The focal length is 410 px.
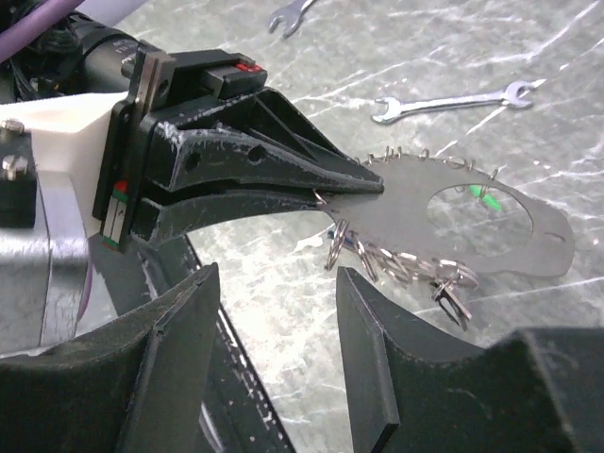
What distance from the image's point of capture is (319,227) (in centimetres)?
45.9

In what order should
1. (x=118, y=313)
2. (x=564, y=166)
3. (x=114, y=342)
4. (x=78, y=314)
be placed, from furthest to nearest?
(x=118, y=313)
(x=564, y=166)
(x=78, y=314)
(x=114, y=342)

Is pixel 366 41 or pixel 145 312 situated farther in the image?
pixel 366 41

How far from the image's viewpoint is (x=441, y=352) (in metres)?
0.069

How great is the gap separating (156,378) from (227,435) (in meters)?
0.387

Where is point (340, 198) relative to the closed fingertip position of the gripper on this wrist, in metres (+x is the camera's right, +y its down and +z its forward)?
(0.027, -0.032, 0.054)

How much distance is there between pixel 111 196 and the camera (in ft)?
0.497

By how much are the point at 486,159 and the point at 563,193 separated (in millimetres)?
79

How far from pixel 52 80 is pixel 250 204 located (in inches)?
3.74

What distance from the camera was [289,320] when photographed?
43.7 centimetres

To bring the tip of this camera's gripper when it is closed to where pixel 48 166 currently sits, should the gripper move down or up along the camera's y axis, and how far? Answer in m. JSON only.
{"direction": "up", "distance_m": 0.036}

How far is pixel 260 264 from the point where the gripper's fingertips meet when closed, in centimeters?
31.9

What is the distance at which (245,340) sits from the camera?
17.46 inches

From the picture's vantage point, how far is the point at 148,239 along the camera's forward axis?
0.155 metres

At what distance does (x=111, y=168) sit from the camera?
5.74 inches

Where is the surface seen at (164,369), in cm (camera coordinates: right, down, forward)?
(-2.8, 2.9, 8.4)

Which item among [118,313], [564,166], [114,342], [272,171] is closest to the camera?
[114,342]

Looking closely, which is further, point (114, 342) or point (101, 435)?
point (114, 342)

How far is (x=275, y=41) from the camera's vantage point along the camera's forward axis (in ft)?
1.824

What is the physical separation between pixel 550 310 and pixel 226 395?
0.328 m

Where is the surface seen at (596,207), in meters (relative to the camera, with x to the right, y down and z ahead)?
(0.281, -0.018, 0.392)

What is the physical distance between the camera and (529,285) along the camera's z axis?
38.7cm

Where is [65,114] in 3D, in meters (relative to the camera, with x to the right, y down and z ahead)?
(-0.074, -0.035, 0.126)

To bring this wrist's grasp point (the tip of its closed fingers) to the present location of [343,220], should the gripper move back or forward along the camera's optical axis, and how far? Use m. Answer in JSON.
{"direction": "forward", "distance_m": 0.041}

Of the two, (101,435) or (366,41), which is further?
(366,41)

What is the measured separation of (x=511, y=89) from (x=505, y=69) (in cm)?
3.0
